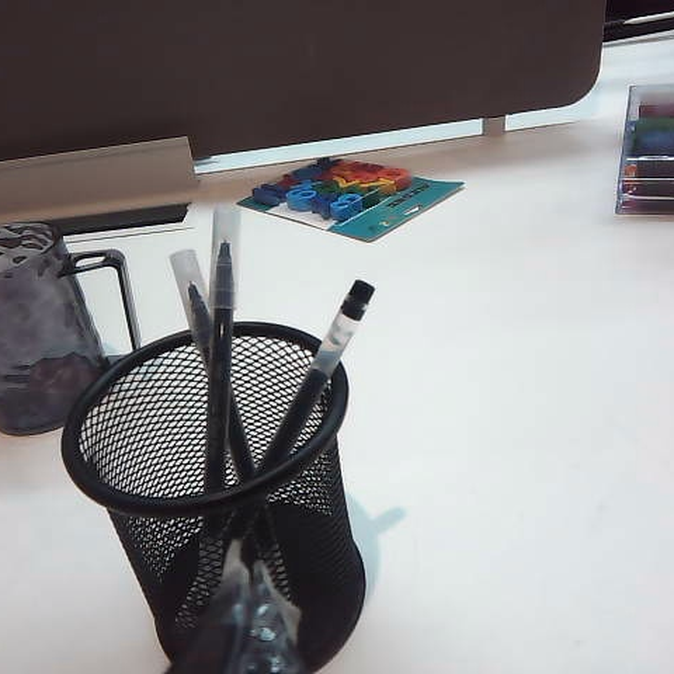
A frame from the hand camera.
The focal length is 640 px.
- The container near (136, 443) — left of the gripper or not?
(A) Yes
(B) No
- (A) Yes
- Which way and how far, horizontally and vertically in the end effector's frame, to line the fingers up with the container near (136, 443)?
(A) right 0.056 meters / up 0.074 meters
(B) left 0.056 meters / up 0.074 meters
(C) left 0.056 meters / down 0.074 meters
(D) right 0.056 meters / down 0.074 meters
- (C) left 0.056 meters / down 0.074 meters
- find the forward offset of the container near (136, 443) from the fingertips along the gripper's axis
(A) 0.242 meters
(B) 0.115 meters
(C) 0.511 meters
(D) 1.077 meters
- (B) 0.115 meters
